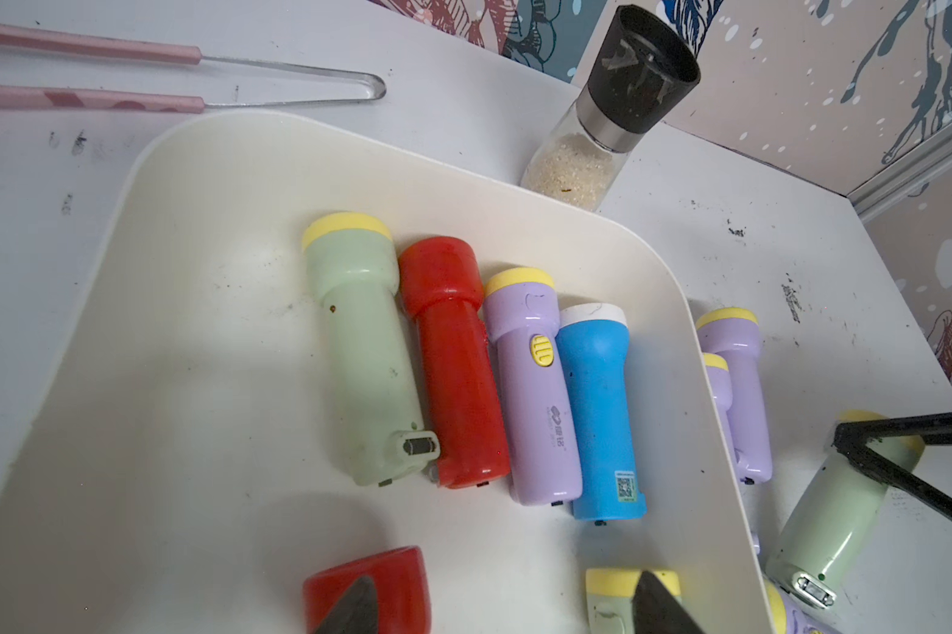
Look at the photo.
Input: The row-end green flashlight is the destination. Which way should the cream storage tray at 205,379 be pushed: left or right?
(1) right (2) left
Output: 1
Input: Would a finger opening of 70 mm be too small for the row-end green flashlight?
(1) Yes (2) No
Output: 2
